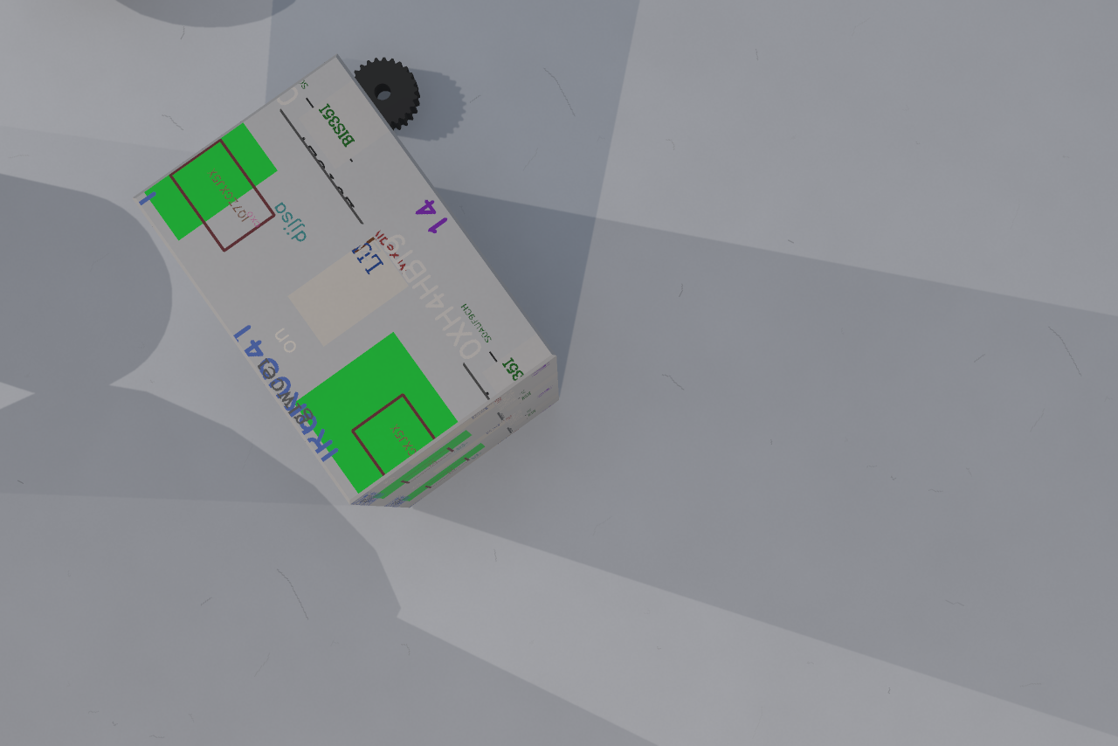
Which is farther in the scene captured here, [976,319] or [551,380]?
[976,319]

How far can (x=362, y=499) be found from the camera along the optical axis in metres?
0.418

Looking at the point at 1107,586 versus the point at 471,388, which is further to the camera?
the point at 1107,586

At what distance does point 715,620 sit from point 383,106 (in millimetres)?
202

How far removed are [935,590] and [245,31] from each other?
296 millimetres

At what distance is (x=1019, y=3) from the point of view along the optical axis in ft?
1.897

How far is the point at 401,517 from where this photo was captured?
56.4 centimetres

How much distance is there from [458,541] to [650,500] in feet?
0.212

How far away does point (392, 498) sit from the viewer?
478 millimetres

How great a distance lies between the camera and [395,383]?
1.341 feet

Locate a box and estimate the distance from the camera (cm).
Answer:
(354, 291), 41.1 cm

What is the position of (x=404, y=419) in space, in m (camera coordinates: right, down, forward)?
(-0.037, 0.011, 0.408)

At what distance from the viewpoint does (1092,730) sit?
55.8cm

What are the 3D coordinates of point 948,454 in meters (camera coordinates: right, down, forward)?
(0.129, 0.027, 0.566)

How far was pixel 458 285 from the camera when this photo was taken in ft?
1.347

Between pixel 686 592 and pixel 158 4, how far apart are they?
0.266 m

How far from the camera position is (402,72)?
0.567 metres

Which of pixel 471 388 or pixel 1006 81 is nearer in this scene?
pixel 471 388
